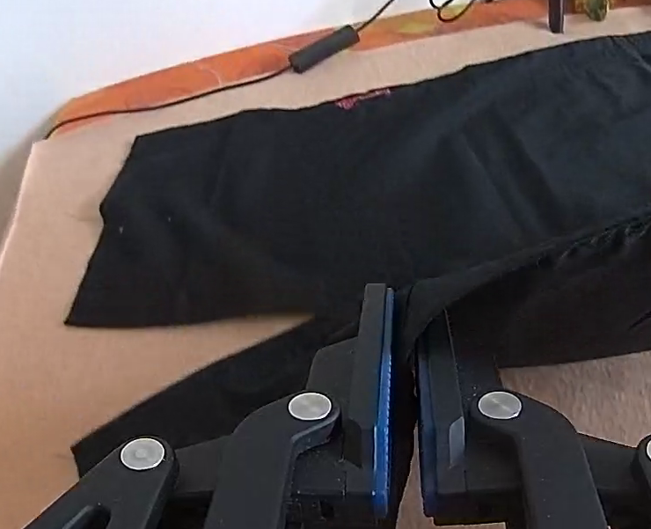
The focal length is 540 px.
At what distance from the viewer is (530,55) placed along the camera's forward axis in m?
0.421

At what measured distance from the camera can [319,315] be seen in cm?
28.5

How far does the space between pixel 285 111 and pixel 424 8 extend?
0.784ft

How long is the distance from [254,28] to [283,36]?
3.4cm

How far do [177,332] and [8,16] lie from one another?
43.5 centimetres

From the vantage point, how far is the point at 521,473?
0.065 metres

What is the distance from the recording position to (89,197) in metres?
0.409

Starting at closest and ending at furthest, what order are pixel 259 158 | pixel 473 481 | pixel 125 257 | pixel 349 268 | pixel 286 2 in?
pixel 473 481 < pixel 349 268 < pixel 125 257 < pixel 259 158 < pixel 286 2

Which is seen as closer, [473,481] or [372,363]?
[473,481]

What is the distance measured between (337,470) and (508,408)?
2.7 centimetres

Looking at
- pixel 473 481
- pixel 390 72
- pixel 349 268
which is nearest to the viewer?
pixel 473 481

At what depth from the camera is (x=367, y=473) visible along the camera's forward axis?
0.238ft

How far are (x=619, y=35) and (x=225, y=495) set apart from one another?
0.547 m

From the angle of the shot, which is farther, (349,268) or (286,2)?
(286,2)

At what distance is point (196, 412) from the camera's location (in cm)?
26.0

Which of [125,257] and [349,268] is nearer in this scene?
[349,268]

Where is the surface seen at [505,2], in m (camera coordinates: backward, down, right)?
(-0.531, -0.292, 0.200)

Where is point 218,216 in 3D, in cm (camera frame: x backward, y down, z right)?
(-35.2, -3.0, -7.1)

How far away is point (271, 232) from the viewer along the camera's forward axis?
333 mm

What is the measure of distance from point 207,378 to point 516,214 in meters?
0.197

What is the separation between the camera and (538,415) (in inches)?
2.97

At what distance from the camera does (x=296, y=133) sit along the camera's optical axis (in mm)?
402

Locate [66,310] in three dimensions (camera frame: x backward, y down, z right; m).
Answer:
(-0.328, 0.037, -0.170)
